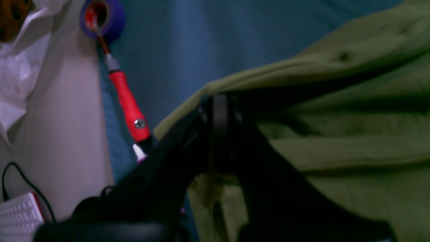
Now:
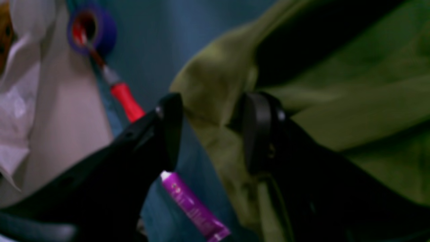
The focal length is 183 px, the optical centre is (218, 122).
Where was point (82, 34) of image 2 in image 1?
[94, 19]
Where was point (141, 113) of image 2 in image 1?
[132, 100]
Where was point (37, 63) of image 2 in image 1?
[48, 34]
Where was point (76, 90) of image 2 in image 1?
[79, 66]
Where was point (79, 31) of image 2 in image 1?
[91, 16]
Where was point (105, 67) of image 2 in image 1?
[108, 53]
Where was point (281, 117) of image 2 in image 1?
moved
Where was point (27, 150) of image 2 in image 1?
[24, 111]
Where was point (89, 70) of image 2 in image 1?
[94, 51]
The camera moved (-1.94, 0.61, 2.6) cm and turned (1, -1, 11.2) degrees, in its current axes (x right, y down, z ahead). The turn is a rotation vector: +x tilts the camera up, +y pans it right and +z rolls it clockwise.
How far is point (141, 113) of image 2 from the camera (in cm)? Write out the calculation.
Match in image 1: (132, 100)
Lens distortion: small
Corrected for the turn = (132, 100) rotated by (-1, 1, -11.2) degrees = (134, 120)
Disparity in x = 134 − 141 = -7 px, too small to triangulate
Depth by eye ≈ 16.1 cm
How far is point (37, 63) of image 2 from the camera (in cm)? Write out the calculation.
Match in image 1: (48, 34)
Lens distortion: small
Corrected for the turn = (48, 34) rotated by (-1, 1, -11.2) degrees = (42, 73)
Disparity in y = 73 − 63 = 10 px
Pixels from centre = 73 − 122 = -49 px
Depth = (focal length × move down − pixels from centre × move ahead) / disparity = (183 × 0.61 − (-49) × 2.6) / 10 = (111.63 − (-127.4)) / 10 = 239.03 / 10 = 23.9 cm
